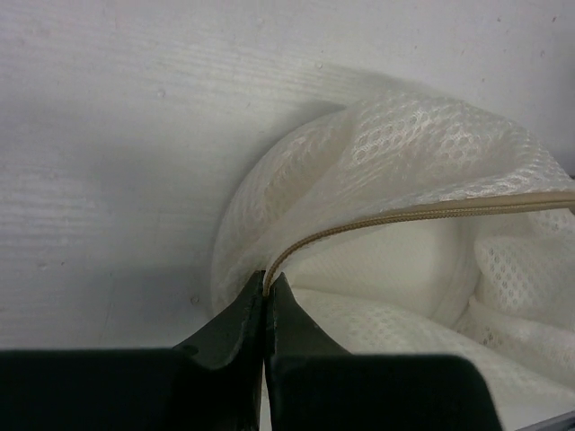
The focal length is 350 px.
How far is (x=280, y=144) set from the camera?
14.7cm

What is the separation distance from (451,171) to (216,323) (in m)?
0.12

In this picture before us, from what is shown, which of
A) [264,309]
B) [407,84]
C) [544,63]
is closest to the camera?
[264,309]

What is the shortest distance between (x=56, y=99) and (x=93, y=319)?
0.08 metres

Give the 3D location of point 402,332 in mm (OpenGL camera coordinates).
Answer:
(53, -56, -170)

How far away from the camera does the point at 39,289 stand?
12.9 centimetres

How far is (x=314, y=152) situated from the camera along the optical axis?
5.58 inches

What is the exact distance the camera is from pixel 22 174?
118mm

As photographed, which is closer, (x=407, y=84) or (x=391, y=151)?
(x=391, y=151)

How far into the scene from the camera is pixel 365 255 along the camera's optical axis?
17.3 cm

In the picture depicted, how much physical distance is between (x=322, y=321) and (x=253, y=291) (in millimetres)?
55

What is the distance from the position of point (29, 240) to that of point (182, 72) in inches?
3.23

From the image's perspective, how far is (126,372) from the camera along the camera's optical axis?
3.2 cm

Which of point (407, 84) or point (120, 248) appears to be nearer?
point (120, 248)

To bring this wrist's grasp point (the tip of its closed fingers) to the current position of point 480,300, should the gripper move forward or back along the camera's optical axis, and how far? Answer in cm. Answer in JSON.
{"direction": "forward", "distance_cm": 4.4}

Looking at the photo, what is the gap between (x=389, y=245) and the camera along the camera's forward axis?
178 mm

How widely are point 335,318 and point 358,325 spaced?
0.040 feet

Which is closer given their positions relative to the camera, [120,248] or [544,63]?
[120,248]

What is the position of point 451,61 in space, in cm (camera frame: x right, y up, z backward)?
(8.0, 8.0, -17.6)

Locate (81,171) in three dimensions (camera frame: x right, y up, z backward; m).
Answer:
(-0.076, 0.017, -0.125)

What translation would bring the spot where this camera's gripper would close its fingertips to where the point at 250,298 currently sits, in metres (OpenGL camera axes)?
(-0.005, -0.001, 0.038)

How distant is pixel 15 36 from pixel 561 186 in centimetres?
21.8

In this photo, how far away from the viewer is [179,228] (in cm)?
14.4

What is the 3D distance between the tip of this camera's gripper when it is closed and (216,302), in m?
0.03

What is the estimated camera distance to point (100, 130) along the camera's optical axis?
124 millimetres

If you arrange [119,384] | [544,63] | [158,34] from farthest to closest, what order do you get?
[544,63], [158,34], [119,384]

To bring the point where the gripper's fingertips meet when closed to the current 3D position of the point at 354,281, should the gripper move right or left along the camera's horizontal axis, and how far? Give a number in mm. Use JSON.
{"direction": "right", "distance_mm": 39}
